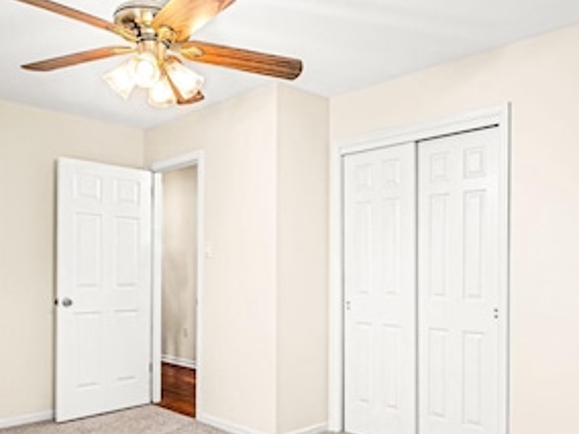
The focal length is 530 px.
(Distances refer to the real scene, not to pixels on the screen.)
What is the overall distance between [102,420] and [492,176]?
11.5ft

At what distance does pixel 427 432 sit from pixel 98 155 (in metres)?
3.58

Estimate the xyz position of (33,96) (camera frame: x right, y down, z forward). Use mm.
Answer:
(-1881, -867, 4276)

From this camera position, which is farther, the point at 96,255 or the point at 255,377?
the point at 96,255

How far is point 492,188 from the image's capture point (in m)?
3.18

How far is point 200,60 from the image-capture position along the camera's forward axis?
8.28 feet

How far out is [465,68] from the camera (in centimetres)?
330

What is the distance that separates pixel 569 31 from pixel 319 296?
2.34 m

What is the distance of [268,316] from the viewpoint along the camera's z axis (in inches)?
146

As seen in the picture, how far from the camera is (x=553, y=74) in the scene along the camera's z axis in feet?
9.43

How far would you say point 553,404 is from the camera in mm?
2675

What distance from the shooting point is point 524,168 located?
2956 mm

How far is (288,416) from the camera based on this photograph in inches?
142

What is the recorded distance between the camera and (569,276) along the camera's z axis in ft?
8.83

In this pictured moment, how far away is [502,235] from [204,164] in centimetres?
244

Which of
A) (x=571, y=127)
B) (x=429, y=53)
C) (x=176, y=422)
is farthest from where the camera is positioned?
(x=176, y=422)

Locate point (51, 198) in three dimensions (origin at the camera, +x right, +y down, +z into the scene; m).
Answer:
(-1.91, -0.12, 4.57)

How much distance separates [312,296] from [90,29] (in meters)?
2.19

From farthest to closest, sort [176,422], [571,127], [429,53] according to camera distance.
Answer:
[176,422], [429,53], [571,127]

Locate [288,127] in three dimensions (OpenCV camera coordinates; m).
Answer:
(0.02, -0.62, 3.87)

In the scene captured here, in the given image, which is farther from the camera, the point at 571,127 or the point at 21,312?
the point at 21,312

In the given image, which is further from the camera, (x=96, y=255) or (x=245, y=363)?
(x=96, y=255)

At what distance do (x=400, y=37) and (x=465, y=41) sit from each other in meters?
0.39
